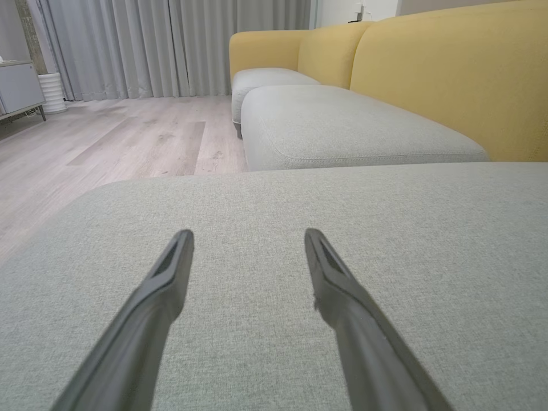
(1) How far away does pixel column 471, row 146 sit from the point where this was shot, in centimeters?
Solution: Depth: 73.3 cm.
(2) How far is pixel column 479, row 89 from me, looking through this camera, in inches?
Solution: It's 31.9 in away.
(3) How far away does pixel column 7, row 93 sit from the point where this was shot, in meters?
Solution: About 1.873 m from the camera.
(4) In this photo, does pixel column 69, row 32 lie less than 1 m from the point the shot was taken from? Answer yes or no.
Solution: no
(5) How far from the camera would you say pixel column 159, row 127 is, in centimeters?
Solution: Roughly 216.2 cm from the viewpoint.
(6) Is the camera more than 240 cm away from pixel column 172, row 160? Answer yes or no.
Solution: no
